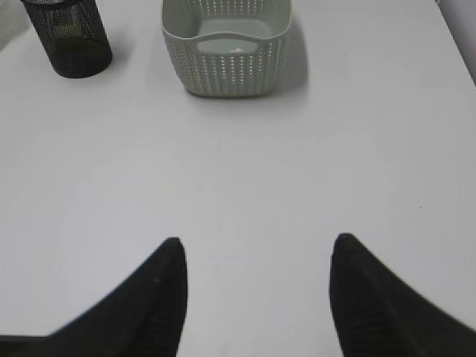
What lateral and vertical jog brings the TCP onto the line toward the basket at (222, 66), in cm?
Answer: 3.5 left, 0.6 up
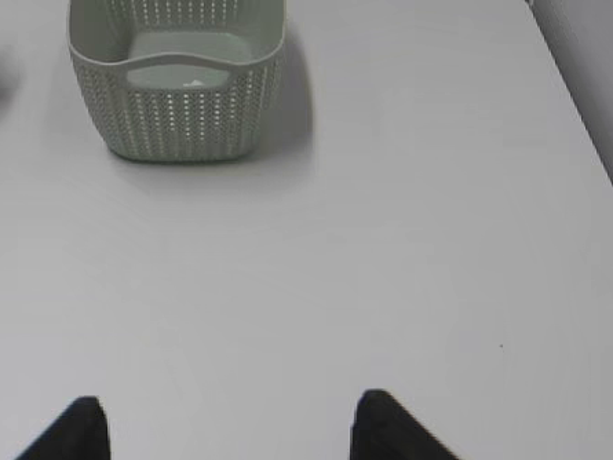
What lateral and vertical jog brings the TCP onto the line toward the basket at (178, 54), in cm?
Answer: 2.9 left, 4.0 up
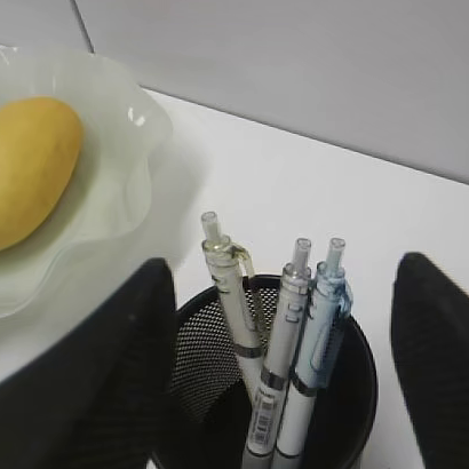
What lateral and vertical jog brings the TCP onto the line toward the pen holder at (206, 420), in cm?
Answer: 3.6 left, 13.7 down
